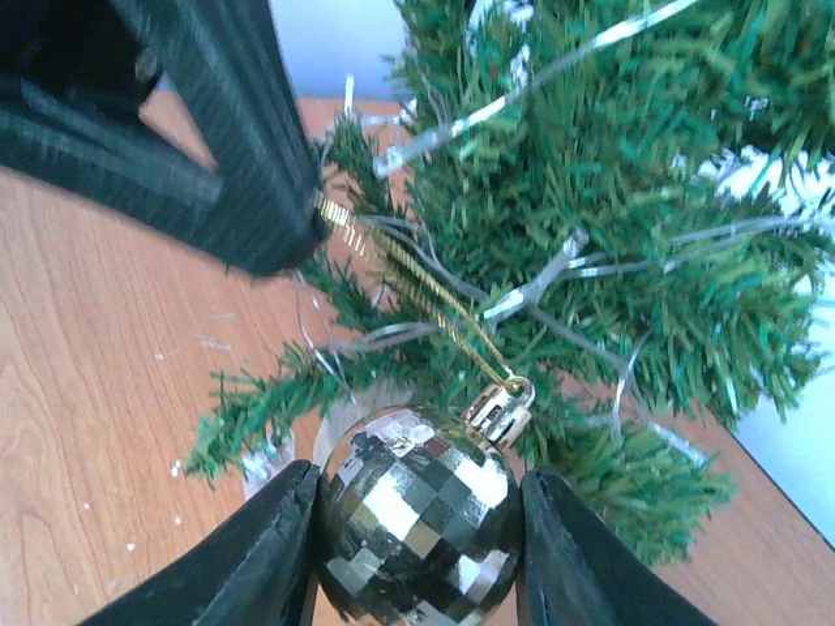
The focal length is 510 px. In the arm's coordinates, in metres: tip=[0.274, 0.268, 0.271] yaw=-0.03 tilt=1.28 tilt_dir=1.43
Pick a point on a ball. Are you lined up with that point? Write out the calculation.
Ball: pixel (422, 522)
Spot straight below the gripper: (424, 484)
Error right in the picture ~ -0.005 m
Error up in the picture ~ -0.011 m
Picture right, in the arm's axes = (cos(yaw), sin(yaw)) = (cos(-0.03), sin(-0.03)) = (1.000, -0.030)
Picture up, in the arm's axes = (-sin(yaw), cos(yaw)) = (0.030, 1.000)
Move = error right * picture right + error up * picture up = -0.005 * (1.000, -0.030) + (-0.011) * (0.030, 1.000) = (-0.005, -0.011) m
Target = tip + move = (0.274, 0.268) + (-0.005, -0.011) = (0.269, 0.257) m
Distance to move = sqrt((-0.005)**2 + (-0.011)**2) = 0.012 m
Lined up (within 0.02 m)? 0.012 < 0.02, so yes
